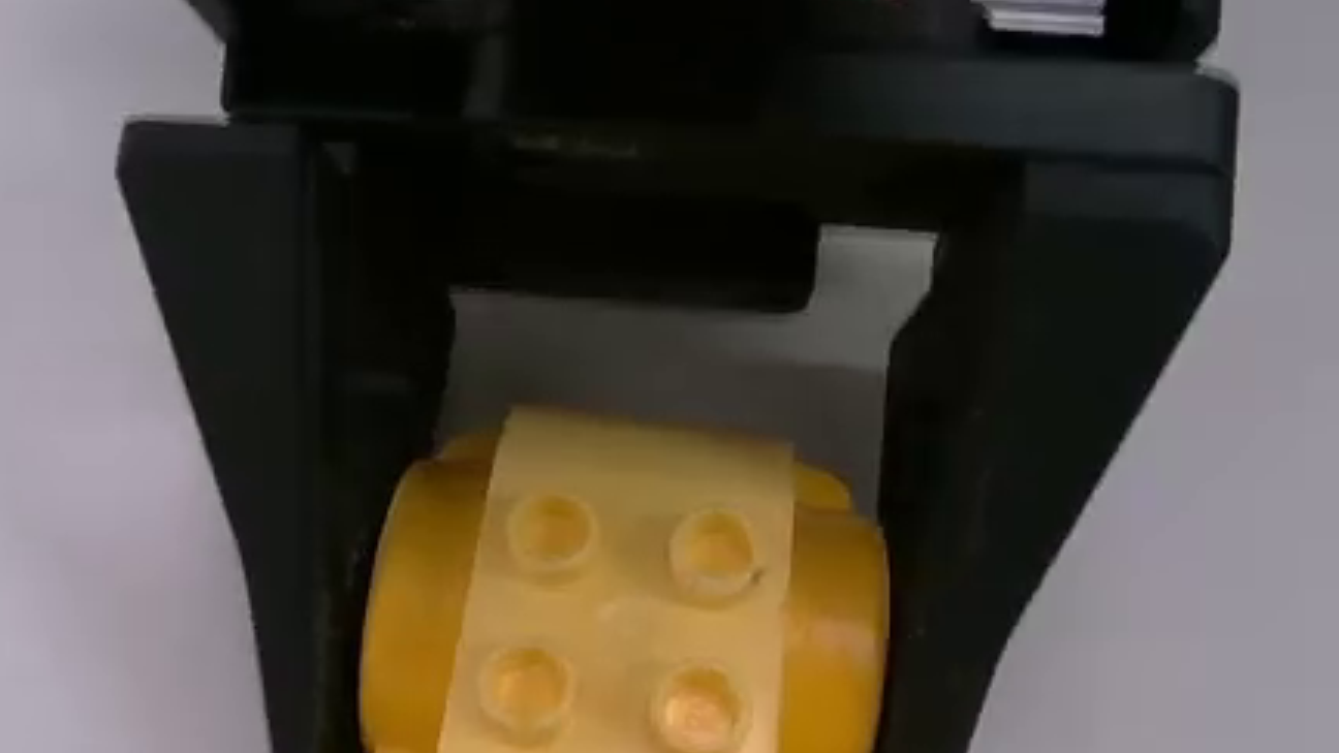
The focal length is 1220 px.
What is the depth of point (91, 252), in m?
0.19
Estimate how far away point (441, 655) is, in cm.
12.1
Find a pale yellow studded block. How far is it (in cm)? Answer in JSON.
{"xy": [618, 646], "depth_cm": 11.7}
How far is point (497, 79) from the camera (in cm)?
10.7
